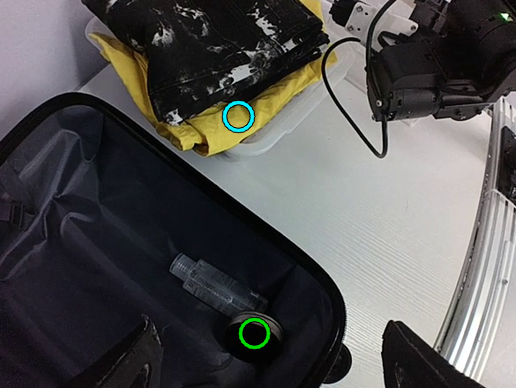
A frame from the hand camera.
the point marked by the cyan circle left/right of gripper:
left
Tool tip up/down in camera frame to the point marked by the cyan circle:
up
